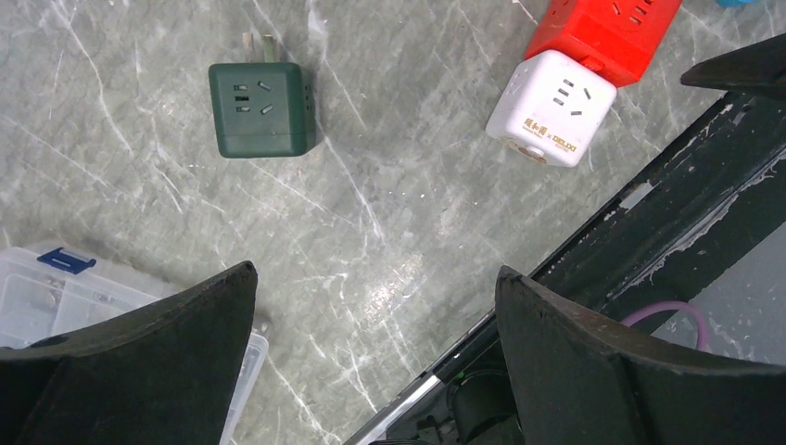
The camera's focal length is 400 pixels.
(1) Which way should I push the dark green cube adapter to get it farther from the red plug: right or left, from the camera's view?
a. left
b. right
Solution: a
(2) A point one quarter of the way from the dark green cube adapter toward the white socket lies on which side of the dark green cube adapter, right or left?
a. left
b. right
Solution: b
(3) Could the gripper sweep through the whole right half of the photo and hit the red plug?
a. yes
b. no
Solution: a
